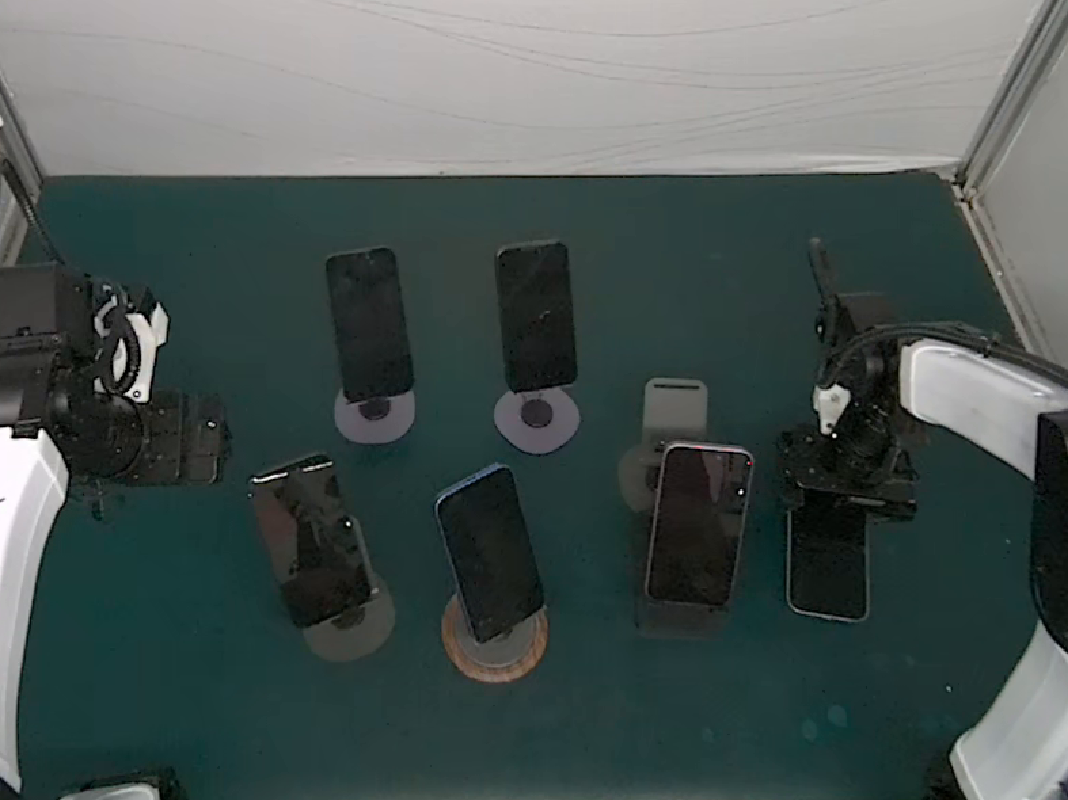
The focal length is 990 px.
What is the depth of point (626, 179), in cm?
125.5
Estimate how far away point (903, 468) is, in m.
0.874
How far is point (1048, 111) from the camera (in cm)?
114.1
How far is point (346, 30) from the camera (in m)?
1.105
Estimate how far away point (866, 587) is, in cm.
89.3
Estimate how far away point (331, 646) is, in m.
0.873
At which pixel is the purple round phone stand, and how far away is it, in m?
(536, 422), 1.023 m
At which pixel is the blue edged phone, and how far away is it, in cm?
(483, 532), 78.4 cm
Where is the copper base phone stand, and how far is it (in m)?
(510, 654), 0.863 m
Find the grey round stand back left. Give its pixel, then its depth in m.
(387, 421), 1.023 m
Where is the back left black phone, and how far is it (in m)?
(371, 331), 0.960 m
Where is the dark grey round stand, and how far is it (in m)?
(358, 633), 0.879 m
